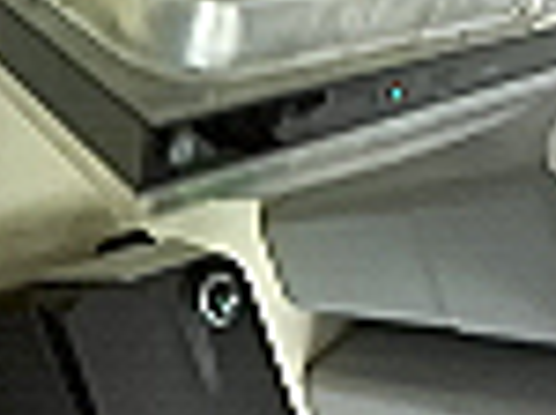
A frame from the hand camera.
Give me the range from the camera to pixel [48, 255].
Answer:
roughly 90.9 centimeters
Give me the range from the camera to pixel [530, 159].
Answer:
roughly 79.7 centimeters
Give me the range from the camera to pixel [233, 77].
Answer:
roughly 27.4 centimeters
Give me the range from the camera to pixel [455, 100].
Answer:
roughly 39.7 centimeters
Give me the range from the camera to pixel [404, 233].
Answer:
roughly 94.5 centimeters
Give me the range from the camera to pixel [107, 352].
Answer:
roughly 65.2 centimeters
